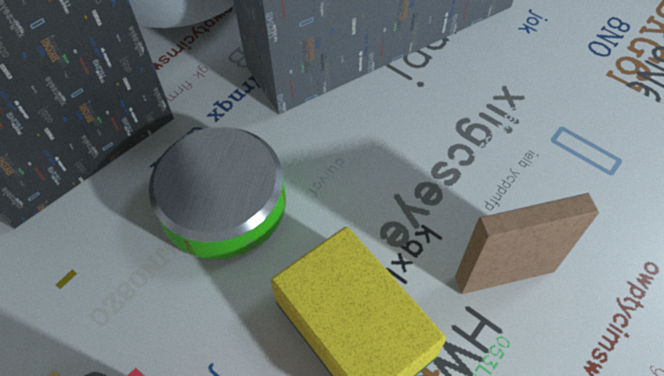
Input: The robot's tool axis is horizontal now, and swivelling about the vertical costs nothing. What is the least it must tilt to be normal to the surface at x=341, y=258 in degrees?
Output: 90
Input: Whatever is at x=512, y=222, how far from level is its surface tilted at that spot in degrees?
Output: 0
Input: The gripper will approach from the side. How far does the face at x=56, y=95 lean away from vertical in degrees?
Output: 0
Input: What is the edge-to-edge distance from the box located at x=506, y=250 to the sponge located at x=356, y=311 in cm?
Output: 3.7
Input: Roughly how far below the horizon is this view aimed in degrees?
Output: 59
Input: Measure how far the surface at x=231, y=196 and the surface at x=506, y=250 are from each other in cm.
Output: 16.6
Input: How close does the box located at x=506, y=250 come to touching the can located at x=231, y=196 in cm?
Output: 11.7
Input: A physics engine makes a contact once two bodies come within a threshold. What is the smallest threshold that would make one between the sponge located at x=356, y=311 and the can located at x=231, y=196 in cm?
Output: 3.5
